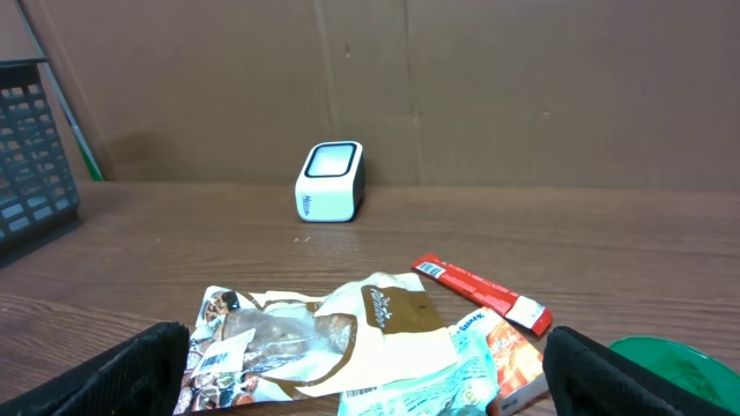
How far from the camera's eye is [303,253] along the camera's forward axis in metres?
0.498

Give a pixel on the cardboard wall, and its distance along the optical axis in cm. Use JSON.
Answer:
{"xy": [520, 94], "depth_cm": 54.8}

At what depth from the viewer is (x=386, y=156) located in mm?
667

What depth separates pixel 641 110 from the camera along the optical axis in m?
0.504

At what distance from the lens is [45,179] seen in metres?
0.613

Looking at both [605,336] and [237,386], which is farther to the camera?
[605,336]

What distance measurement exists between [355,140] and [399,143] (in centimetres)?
8.1

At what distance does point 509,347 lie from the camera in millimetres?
282

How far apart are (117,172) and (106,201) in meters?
0.213

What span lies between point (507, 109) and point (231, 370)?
501 millimetres

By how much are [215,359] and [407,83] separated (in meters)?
0.477

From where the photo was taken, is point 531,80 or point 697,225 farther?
point 531,80

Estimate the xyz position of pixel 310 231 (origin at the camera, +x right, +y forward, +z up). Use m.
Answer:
(-0.083, 0.554, -0.037)

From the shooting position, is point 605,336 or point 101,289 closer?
point 605,336

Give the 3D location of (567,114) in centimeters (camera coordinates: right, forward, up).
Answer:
(28.9, 53.9, 13.2)

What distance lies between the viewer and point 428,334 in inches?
11.75

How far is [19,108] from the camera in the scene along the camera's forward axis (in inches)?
22.46

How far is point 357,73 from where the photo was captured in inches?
24.37
